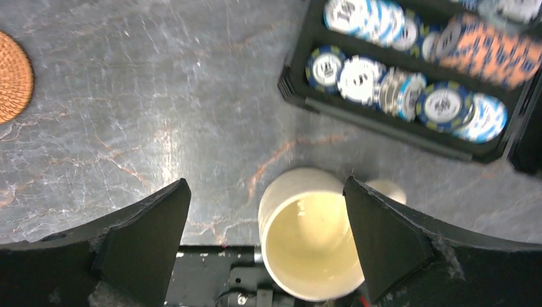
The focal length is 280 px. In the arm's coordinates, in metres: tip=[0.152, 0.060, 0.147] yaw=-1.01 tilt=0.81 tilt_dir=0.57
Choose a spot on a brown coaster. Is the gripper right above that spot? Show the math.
Brown coaster: at (16, 68)
Spot straight below the gripper: (270, 159)
Error right in the image ≈ -0.256 m
Error up in the image ≈ 0.095 m
Image right, in the arm's axes = (cos(yaw), sin(yaw)) = (cos(-1.01), sin(-1.01)) = (0.532, -0.847)
Image up, in the arm's axes = (-sin(yaw), cos(yaw)) = (0.847, 0.532)
Move = error right * image right + error up * image up = -0.256 * (0.532, -0.847) + 0.095 * (0.847, 0.532) = (-0.056, 0.267) m
Target = tip + move = (0.152, 0.060) + (-0.056, 0.267) = (0.096, 0.327) m
Length of the move = sqrt((-0.056)^2 + 0.267^2) = 0.273 m
Lined up (within 0.02 m)? 0.273 >= 0.02, so no
